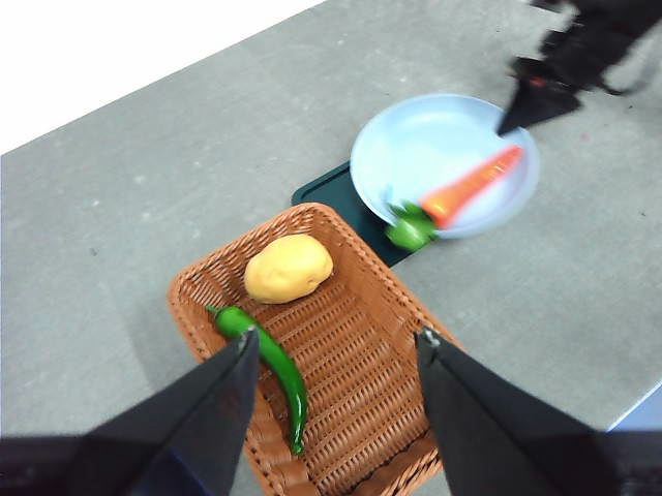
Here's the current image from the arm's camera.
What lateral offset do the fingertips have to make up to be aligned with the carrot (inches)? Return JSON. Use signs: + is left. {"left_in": -4.9}
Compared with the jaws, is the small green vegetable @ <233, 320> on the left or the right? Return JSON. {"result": "left"}
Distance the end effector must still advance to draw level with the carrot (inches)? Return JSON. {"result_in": 16.3}
